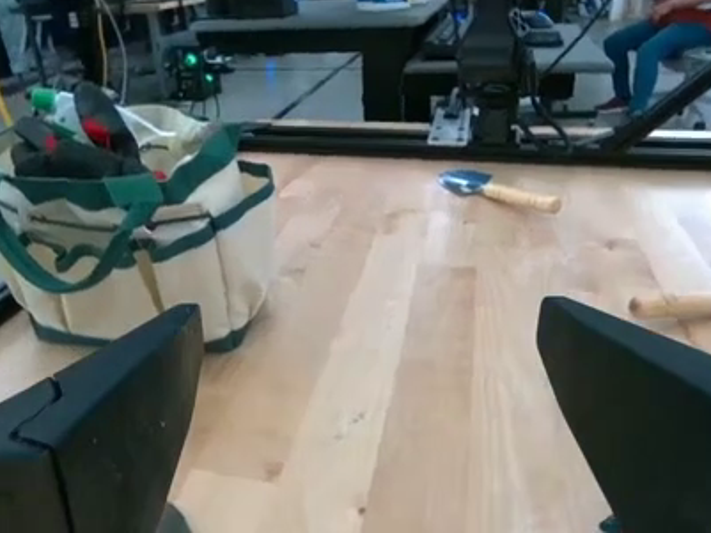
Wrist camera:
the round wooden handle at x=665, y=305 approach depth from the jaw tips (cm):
25.6
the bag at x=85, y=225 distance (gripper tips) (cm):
24.2
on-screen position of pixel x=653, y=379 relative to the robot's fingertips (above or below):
below
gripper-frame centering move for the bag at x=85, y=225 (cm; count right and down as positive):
-13.4, 5.4
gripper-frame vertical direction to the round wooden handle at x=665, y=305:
down
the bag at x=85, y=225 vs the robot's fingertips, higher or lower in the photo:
higher
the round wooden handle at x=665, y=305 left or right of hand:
right
